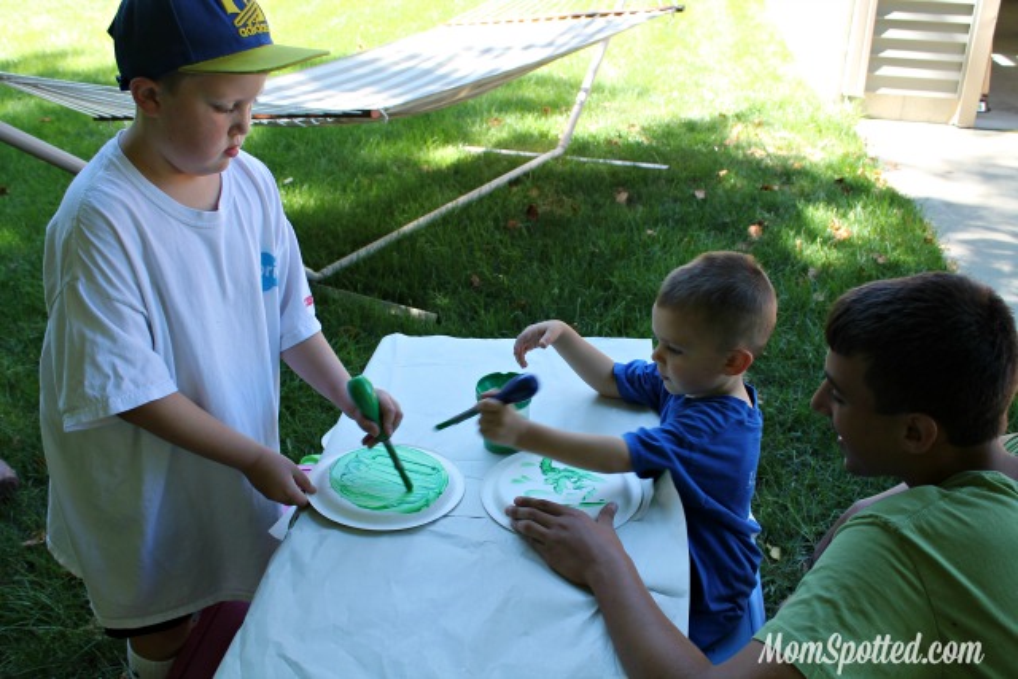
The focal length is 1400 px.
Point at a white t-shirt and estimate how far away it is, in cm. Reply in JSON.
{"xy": [150, 349], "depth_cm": 186.9}
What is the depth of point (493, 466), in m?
1.975
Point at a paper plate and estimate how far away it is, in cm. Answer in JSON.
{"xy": [559, 487], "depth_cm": 191.9}
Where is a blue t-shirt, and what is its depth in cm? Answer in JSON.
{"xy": [703, 488], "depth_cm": 193.1}
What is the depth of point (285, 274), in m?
2.174
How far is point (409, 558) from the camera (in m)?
1.768
